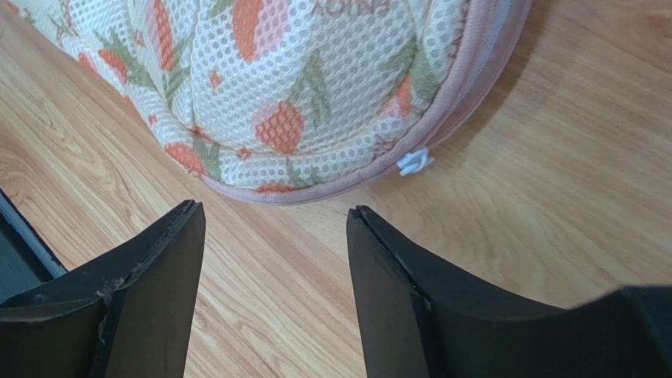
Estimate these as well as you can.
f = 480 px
Depth estimate for the bag near (275, 21), please. -> 142 millimetres
Is my end effector aligned on the bag near (275, 21) inside 30 millimetres? Reply YES or NO. -> NO
